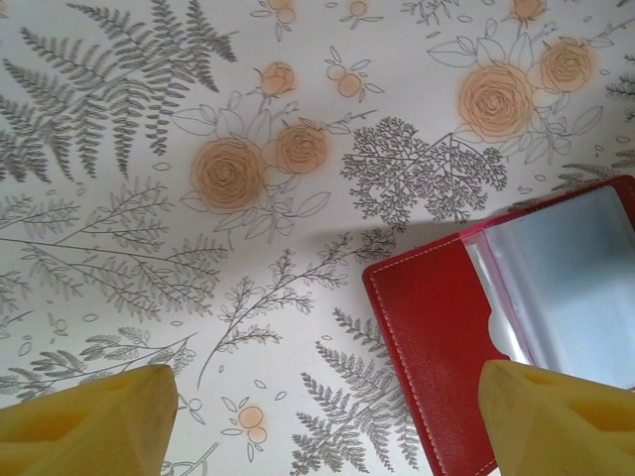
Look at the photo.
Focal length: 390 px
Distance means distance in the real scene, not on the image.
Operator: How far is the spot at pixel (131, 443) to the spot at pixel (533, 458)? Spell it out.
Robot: eight centimetres
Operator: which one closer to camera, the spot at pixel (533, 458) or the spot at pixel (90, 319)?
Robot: the spot at pixel (533, 458)
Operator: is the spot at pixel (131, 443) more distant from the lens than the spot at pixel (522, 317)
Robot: no
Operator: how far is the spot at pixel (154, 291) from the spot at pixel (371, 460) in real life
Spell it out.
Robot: fifteen centimetres
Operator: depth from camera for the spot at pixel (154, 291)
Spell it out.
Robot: twenty-one centimetres
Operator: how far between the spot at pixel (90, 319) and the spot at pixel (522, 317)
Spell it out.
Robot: twenty-three centimetres
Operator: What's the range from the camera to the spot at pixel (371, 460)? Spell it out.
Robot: twenty centimetres
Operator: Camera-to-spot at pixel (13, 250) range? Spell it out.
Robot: twenty-one centimetres
